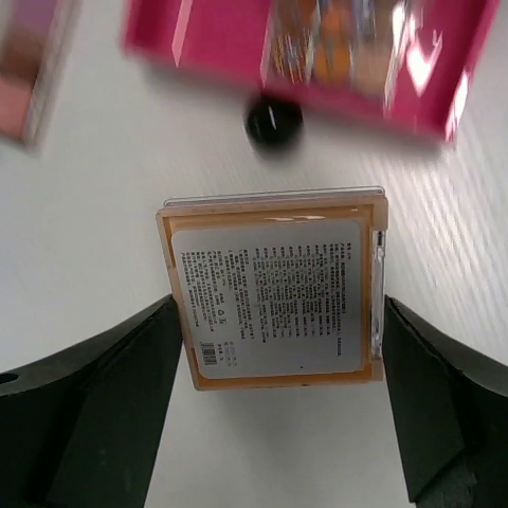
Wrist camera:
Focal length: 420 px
Estimate the tan compact located at <273, 291>'s real width, not how big it looks in the image.
(A) 7.2 centimetres (B) 5.0 centimetres (C) 2.4 centimetres (D) 3.5 centimetres
A
Now determine: the tan compact located at <273, 291> or the open pink drawer located at <310, 54>, which is farther from the camera?
(A) the open pink drawer (B) the tan compact
A
